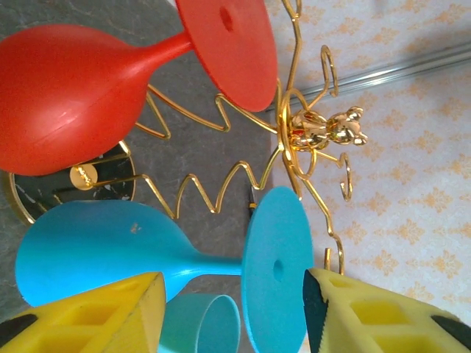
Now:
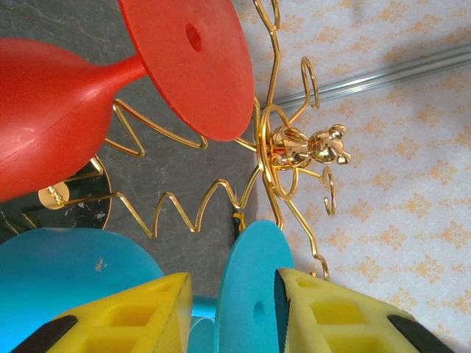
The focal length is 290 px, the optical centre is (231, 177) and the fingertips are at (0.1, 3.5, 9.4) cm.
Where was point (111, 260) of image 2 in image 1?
[144, 225]
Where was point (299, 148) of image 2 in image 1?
[318, 129]
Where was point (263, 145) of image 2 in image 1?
[283, 126]
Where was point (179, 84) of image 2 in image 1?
[216, 57]
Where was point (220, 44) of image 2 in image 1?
[248, 27]
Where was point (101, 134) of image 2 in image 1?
[138, 111]
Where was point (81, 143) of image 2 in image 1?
[121, 118]
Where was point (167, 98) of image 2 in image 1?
[207, 68]
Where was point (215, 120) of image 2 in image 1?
[244, 92]
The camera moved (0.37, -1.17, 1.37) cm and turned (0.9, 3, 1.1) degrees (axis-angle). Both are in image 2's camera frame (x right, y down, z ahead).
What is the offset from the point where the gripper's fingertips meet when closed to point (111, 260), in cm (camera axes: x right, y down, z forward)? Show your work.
Same point in image 1: (144, 225)
Lens distortion: small
Corrected for the turn = (144, 225) rotated by (-0.9, -3, -1.1) degrees = (128, 232)
Shift in y = 232 - 260 = -28 px
Pixels from centre = 232 - 177 = 55 px
Depth = (focal length * move down - pixels from centre * move ahead) / shift = (290 * (-1.17) - 55 * 1.37) / (-28) = (-339.3 - 75.35) / (-28) = -414.65 / (-28) = 14.8 cm
Right of the camera = (x - centre x) * depth / focal length = (111 - 231) * 14.8 / 290 = -6.1 cm
Down from the camera = (y - centre y) * depth / focal length = (260 - 177) * 14.8 / 290 = 4.2 cm
Offset = (right, down, depth) - fingertips = (-6.1, 4.2, 14.8) - (0.1, 3.5, 9.4) = (-6.2, 0.7, 5.4) cm
Between the fingers? no
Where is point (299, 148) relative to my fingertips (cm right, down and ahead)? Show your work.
Same point in image 1: (318, 129)
Lens distortion: small
Corrected for the turn = (318, 129) rotated by (-0.9, -3, -1.1) degrees = (301, 133)
Shift in y = 133 - 148 = -15 px
Pixels from centre = 133 - 177 = -44 px
Depth = (focal length * move down - pixels from centre * move ahead) / shift = (290 * (-1.17) - (-44) * 1.37) / (-15) = (-339.3 - (-60.28)) / (-15) = -279.02 / (-15) = 18.6 cm
Right of the camera = (x - centre x) * depth / focal length = (299 - 231) * 18.6 / 290 = 4.4 cm
Down from the camera = (y - centre y) * depth / focal length = (148 - 177) * 18.6 / 290 = -1.9 cm
Offset = (right, down, depth) - fingertips = (4.4, -1.9, 18.6) - (0.1, 3.5, 9.4) = (4.3, -5.4, 9.2) cm
Between the fingers? no
